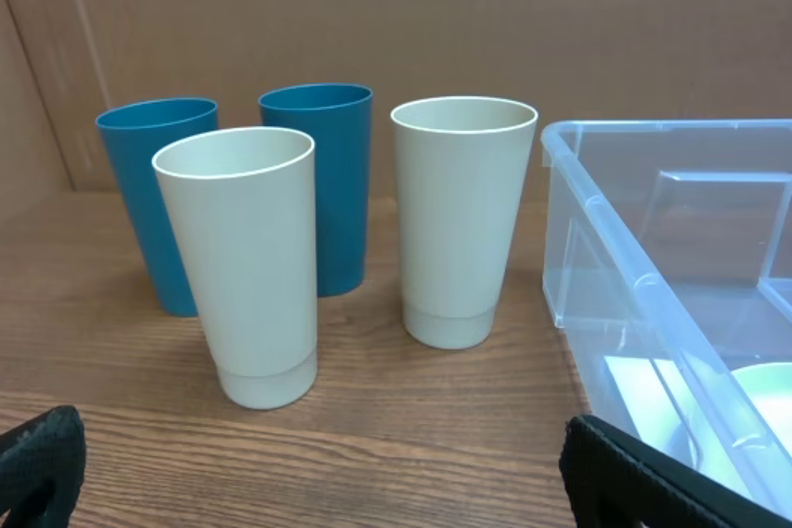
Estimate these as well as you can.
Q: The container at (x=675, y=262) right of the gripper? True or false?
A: True.
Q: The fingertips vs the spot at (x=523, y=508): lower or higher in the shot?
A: In the shot, the fingertips appear higher than the spot at (x=523, y=508).
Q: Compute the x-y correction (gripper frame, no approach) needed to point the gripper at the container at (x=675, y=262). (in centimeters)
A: Move 29.0 cm to the right and 10.8 cm down.
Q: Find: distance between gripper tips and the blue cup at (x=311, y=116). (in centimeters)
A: Around 28.6 cm, I'd say.
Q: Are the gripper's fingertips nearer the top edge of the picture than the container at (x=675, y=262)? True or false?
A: False.
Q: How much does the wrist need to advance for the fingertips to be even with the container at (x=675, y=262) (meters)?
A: Roughly 0.291 m.
